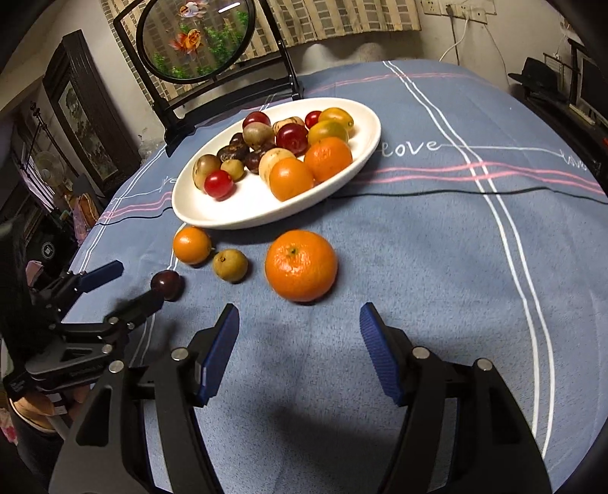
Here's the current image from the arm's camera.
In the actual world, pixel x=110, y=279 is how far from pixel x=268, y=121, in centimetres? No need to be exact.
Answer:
29
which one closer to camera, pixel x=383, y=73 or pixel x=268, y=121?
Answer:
pixel x=268, y=121
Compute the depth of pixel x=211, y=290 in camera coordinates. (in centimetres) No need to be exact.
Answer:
18
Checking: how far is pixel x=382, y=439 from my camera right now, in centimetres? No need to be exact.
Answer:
8
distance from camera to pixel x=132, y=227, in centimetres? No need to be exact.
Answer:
31
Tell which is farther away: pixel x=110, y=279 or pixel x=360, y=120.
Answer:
pixel x=360, y=120
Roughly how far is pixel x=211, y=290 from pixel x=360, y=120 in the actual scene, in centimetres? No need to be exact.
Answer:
24
